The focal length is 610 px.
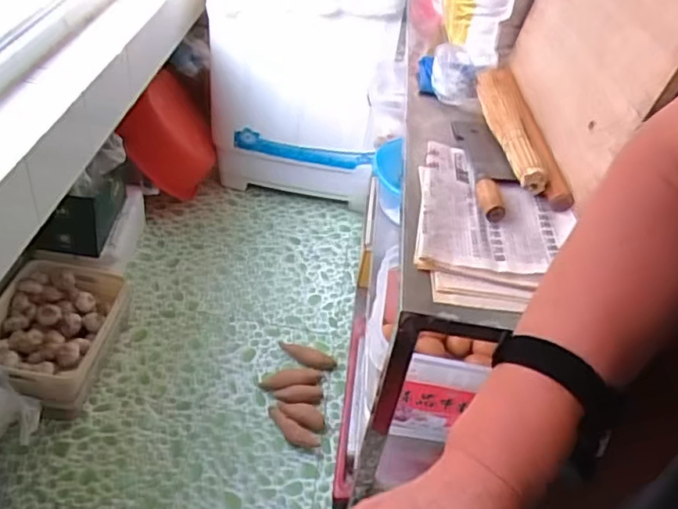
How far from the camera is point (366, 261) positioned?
5.476 feet

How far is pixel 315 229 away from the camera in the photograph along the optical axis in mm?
1941

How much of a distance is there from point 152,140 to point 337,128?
58.7cm

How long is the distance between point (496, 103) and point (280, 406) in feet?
2.81

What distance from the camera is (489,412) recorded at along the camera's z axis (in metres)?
0.40

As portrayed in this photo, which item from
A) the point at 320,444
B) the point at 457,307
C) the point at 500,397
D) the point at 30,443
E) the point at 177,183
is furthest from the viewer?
the point at 177,183

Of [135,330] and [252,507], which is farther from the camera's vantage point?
[135,330]

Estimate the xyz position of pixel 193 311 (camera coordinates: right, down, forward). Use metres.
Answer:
(-0.394, 0.153, 1.616)

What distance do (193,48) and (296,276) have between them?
30.31 inches

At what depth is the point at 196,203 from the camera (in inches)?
74.25

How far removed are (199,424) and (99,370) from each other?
28.4cm

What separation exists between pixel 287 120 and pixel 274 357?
746 mm

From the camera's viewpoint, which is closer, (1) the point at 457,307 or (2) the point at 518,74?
(1) the point at 457,307

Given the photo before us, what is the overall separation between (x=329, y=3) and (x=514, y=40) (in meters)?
0.57

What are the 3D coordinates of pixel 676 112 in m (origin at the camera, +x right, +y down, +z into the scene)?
(0.202, -0.086, 0.380)

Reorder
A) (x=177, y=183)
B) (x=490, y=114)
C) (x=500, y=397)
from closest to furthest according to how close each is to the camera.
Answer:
1. (x=500, y=397)
2. (x=490, y=114)
3. (x=177, y=183)

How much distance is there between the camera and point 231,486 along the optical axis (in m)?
1.30

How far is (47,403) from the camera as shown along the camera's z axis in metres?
1.28

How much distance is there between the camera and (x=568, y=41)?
0.88 meters

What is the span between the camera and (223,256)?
1792 millimetres

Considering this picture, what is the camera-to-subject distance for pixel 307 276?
5.914ft

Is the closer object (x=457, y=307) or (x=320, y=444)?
(x=457, y=307)

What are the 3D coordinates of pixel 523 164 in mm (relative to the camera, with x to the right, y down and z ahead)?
(239, -118, 808)
